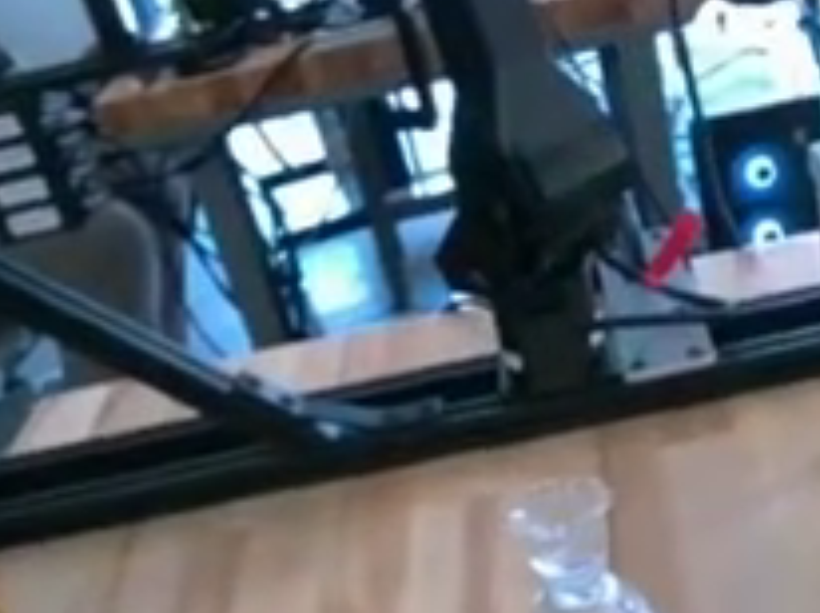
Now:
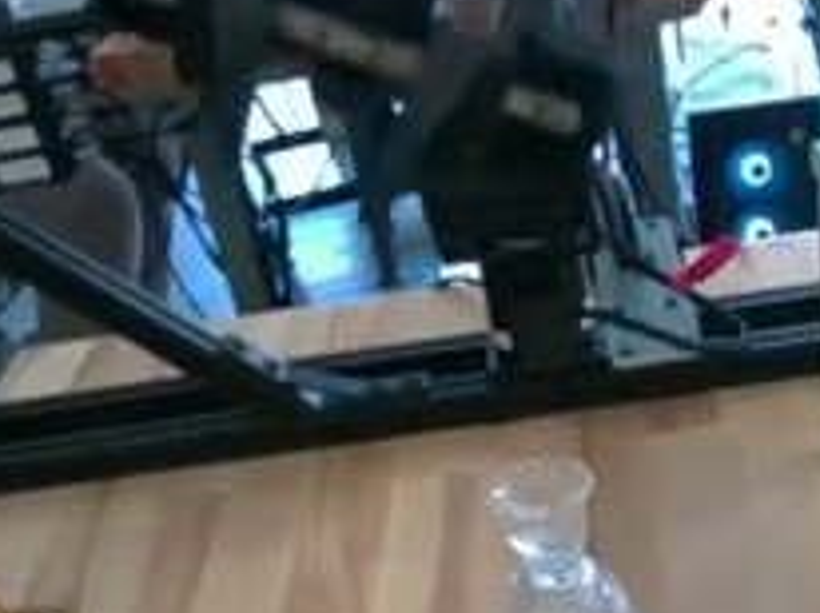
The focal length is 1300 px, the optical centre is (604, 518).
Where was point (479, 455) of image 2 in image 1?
[497, 477]
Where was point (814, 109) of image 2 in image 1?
[814, 109]
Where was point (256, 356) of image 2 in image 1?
[271, 391]
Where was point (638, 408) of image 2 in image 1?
[652, 420]
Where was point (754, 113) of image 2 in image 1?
[756, 116]
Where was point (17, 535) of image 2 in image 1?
[46, 583]
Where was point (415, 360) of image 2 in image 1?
[428, 386]
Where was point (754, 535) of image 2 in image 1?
[775, 540]
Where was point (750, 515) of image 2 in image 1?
[770, 520]
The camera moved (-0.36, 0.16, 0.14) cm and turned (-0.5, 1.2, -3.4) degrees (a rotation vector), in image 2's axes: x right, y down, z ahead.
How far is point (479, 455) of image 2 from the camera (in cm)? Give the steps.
Same point in image 1: (497, 477)
Lens distortion: small
Without the rotation = (497, 477) rotated by (0.5, -1.2, 3.4) degrees = (472, 458)
Shift in x = 472 - 479 = -7 px, too small to triangulate
Estimated depth ≈ 67.5 cm
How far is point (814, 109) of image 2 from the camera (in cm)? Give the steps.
Same point in image 1: (814, 109)
Lens distortion: small
Without the rotation = (814, 109) rotated by (0.5, -1.2, 3.4) degrees = (811, 110)
Shift in x = 811 - 814 = -3 px, too small to triangulate
Estimated depth ≈ 224.8 cm
